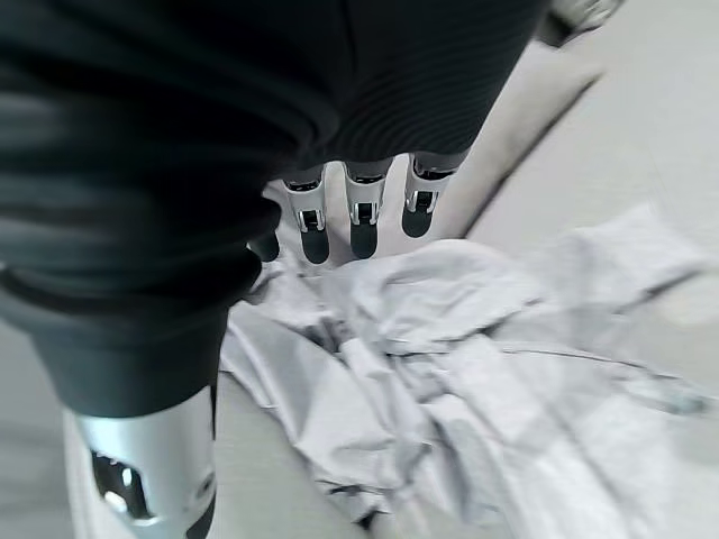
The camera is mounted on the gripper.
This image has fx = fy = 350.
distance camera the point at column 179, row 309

Roughly 0.062 m.

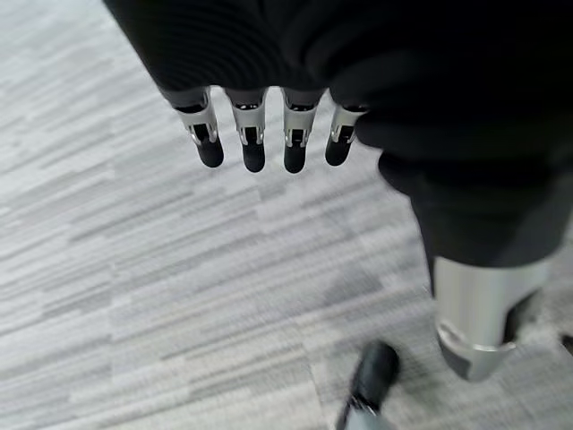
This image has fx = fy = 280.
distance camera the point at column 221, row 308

Roughly 0.662 m.

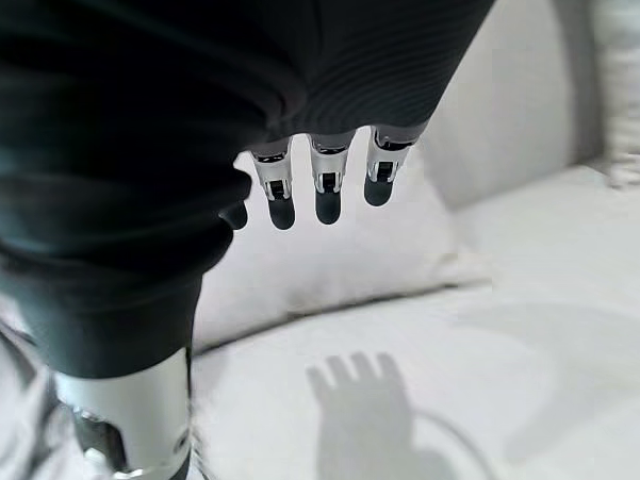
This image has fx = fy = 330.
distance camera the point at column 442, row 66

Roughly 0.079 m.

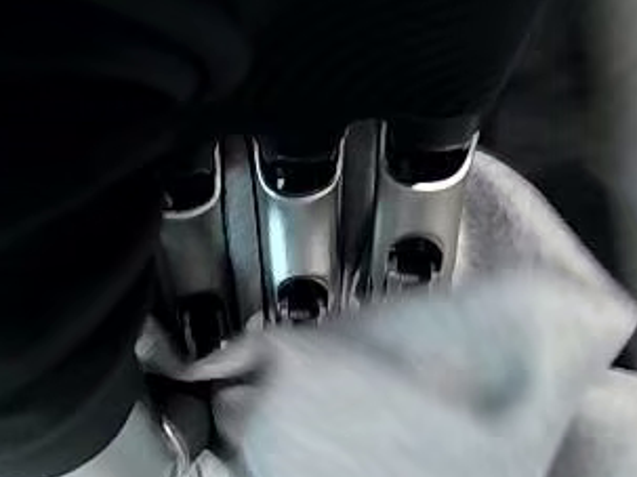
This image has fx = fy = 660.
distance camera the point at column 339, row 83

Roughly 0.078 m.

